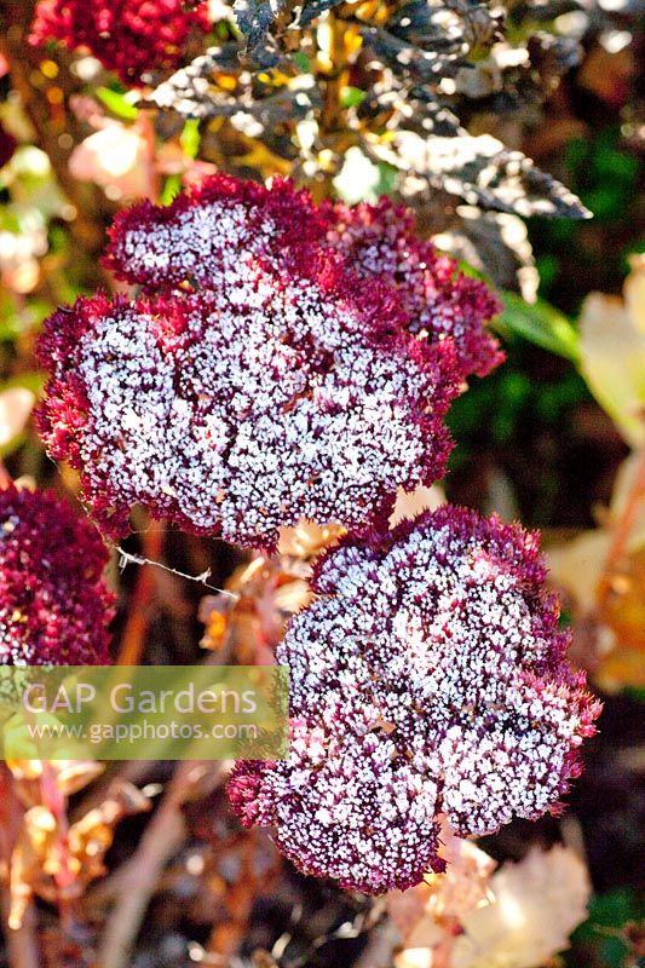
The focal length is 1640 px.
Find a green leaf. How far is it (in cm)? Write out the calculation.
Location: (539, 326)
Edges: (501, 299), (579, 347)
Size in pixels = √((579 - 501)² + (347 - 299)²) = 92 px
Physical size ≈ 3.1 cm
Distance from the camera = focal length · physical size / size in pixels = 1640 · 3.1 / 92 = 55.3 cm
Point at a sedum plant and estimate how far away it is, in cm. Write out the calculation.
Location: (328, 437)
Edges: (188, 195), (478, 834)
Size in pixels = √((478 - 188)² + (834 - 195)²) = 702 px
Physical size ≈ 16.6 cm
Distance from the camera = focal length · physical size / size in pixels = 1640 · 16.6 / 702 = 38.8 cm
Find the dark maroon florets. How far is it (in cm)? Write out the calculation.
Location: (245, 376)
Edges: (45, 333), (441, 416)
Size in pixels = √((441 - 45)² + (416 - 333)²) = 405 px
Physical size ≈ 9.6 cm
Distance from the camera = focal length · physical size / size in pixels = 1640 · 9.6 / 405 = 38.9 cm
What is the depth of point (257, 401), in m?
0.383
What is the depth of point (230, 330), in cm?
38.8
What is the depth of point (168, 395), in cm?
38.5
